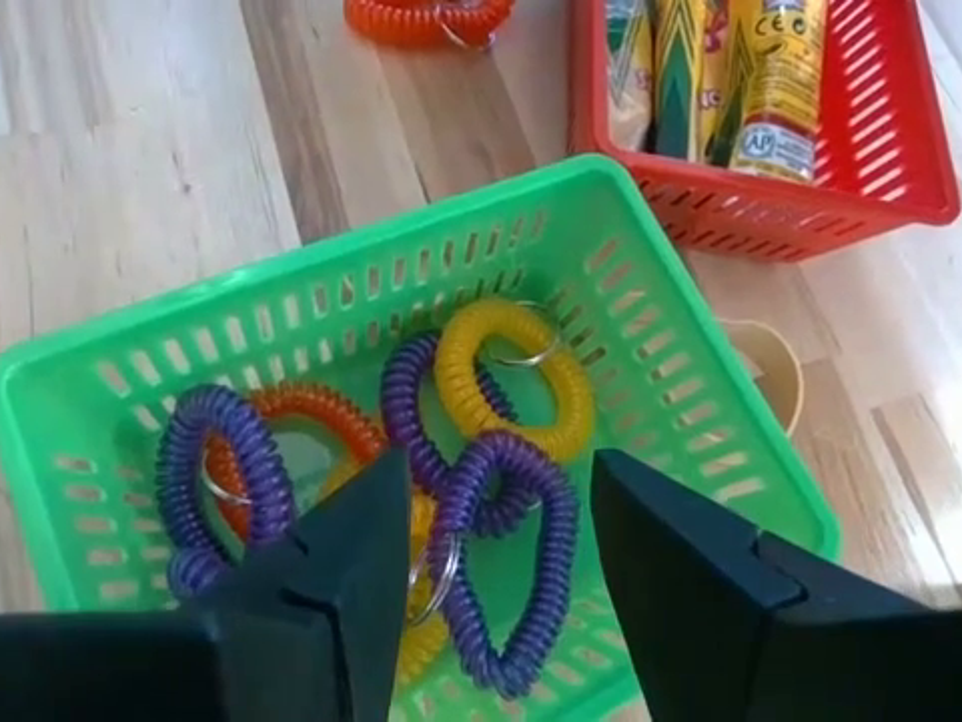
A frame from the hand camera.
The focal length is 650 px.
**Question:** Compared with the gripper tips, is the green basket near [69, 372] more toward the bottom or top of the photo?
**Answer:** The green basket near [69, 372] is nearer the top of the photo than the gripper tips.

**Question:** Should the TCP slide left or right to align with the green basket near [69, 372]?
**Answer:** left

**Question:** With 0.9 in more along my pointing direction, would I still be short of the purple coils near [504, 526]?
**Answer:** Yes.

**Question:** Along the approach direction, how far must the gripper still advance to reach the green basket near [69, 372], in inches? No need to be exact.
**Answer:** About 1 in, forward only.

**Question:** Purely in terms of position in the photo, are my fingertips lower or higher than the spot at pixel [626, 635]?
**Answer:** In the photo, the fingertips appear higher than the spot at pixel [626, 635].

